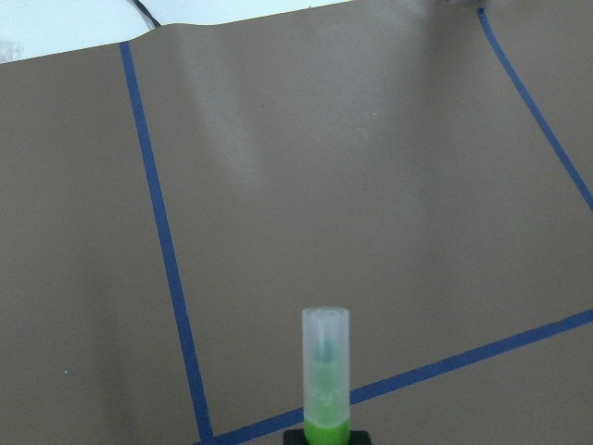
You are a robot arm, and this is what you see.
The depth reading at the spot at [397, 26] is forty-nine centimetres.
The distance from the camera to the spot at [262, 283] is thirty-seven centimetres.
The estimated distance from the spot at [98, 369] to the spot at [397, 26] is forty-six centimetres.
